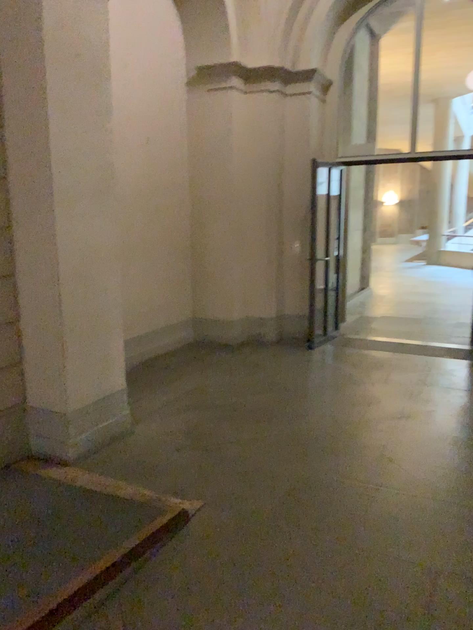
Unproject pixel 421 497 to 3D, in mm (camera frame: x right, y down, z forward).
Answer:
(1001, 1003, 2871)

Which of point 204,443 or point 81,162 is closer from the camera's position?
point 81,162

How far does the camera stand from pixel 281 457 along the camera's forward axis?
3350 millimetres

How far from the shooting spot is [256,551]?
2414 millimetres

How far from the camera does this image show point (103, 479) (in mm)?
2969

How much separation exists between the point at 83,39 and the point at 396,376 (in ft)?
12.2

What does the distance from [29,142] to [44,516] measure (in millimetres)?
2055

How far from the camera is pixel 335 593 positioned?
2.15 metres

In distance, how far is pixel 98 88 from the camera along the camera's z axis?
10.6 feet

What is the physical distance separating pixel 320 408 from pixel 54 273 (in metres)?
2.27

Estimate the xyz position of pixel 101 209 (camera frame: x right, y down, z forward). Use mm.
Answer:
(-867, -661, 3348)

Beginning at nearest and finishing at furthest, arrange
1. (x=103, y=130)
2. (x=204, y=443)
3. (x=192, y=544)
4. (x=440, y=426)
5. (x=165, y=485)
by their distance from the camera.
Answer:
(x=192, y=544)
(x=165, y=485)
(x=103, y=130)
(x=204, y=443)
(x=440, y=426)

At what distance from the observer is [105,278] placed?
343 centimetres

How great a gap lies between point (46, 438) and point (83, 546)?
1.11 meters

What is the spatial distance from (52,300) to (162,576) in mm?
1679

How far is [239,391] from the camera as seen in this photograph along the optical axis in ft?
15.0

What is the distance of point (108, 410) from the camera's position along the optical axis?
3.57 m

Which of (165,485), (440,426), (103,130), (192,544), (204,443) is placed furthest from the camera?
(440,426)

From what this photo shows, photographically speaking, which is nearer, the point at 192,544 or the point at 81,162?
the point at 192,544

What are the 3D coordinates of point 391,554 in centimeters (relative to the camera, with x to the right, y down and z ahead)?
(70, 109, 239)

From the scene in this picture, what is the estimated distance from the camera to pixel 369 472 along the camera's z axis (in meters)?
3.15

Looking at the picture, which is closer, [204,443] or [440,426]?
[204,443]

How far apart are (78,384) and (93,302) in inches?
20.5
